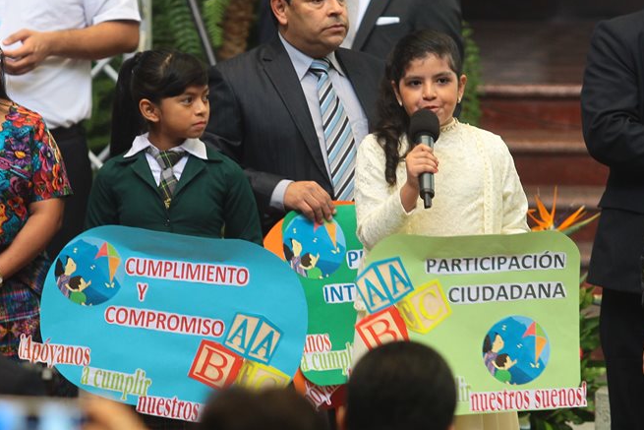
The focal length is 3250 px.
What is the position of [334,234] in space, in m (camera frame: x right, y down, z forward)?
(0.04, 0.07, 10.75)

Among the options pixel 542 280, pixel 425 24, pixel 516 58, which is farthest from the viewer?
pixel 516 58

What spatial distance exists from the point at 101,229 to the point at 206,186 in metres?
0.48

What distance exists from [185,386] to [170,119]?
37.6 inches

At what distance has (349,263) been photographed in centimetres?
1077

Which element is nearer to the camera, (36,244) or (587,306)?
(36,244)

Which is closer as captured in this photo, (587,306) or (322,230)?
(322,230)

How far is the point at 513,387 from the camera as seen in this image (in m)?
10.0

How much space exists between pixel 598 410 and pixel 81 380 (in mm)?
4684

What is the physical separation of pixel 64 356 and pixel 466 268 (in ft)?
4.20

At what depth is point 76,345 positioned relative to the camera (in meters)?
10.1

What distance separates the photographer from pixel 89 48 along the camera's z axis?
1225 centimetres

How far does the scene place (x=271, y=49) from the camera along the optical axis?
11558 mm

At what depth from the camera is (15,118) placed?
10.5 metres

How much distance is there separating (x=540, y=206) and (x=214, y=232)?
3.90 m

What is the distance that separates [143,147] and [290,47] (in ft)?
3.58

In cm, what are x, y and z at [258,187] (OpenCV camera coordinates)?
(-22, -9, 1095)

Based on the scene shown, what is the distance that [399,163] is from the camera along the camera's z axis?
1024 cm

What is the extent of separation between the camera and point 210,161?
34.6 ft

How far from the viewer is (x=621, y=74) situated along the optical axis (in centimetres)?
1095

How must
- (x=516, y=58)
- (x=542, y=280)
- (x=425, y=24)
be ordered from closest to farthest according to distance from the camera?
(x=542, y=280), (x=425, y=24), (x=516, y=58)

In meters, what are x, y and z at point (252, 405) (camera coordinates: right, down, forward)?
(-0.13, 0.34, 5.87)

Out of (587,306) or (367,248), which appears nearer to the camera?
(367,248)
